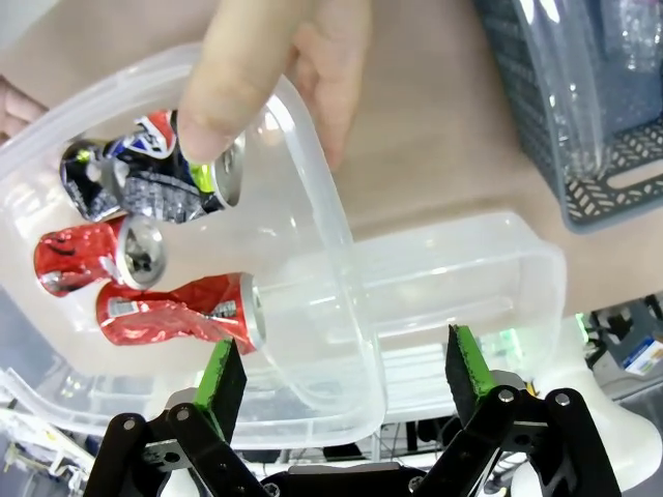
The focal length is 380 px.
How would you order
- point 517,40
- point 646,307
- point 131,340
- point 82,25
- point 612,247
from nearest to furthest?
point 517,40 → point 131,340 → point 82,25 → point 612,247 → point 646,307

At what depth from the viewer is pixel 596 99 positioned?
0.293 meters

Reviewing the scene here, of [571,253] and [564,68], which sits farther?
[571,253]

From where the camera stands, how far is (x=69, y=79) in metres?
0.315

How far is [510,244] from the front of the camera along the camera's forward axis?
12.59 inches

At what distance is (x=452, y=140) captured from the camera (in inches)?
13.50

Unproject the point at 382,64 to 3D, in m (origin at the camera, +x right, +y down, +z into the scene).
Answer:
(0.046, -0.173, 0.305)

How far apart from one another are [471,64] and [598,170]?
15.6cm

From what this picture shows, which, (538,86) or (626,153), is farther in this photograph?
(626,153)

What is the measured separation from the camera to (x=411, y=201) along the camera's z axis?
38.8 cm

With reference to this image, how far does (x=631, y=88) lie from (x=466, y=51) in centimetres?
19.6

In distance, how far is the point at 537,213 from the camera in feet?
1.254

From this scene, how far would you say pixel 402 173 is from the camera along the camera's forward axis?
37.0 centimetres

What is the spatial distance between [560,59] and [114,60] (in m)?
0.446

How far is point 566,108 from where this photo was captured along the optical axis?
304 millimetres

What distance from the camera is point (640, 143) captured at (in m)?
0.279

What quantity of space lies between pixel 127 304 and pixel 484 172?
34.4cm

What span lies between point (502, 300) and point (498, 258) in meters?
0.187

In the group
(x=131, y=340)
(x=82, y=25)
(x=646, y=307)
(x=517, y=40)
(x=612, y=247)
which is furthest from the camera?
(x=646, y=307)

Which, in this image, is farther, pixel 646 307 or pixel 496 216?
pixel 646 307

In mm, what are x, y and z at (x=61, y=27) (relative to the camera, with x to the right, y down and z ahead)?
(-296, -251, 276)

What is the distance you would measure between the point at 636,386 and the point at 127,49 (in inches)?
123.29

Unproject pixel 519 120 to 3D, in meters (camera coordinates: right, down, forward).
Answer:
(0.173, -0.126, 0.302)
